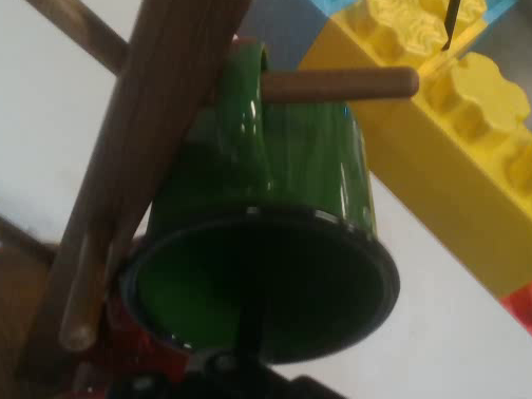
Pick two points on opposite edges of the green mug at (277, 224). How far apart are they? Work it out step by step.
Real span ≈ 8.0 cm
Edge pixels: (169, 172), (398, 284)
Span in the image = √((398 − 169)² + (284 − 172)²) = 255 px
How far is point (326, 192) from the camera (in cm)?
18.8
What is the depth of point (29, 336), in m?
0.305
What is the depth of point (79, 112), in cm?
46.9
